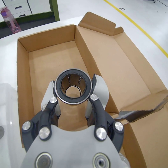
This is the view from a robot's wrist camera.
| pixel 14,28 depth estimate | 20.0 inches. |
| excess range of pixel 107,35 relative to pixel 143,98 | 4.3 inches. |
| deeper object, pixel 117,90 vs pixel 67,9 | Pixel 67,9. |
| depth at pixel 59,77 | 4.3 inches. |
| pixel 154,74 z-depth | 11.7 inches. |
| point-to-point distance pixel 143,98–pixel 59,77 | 10.0 inches. |
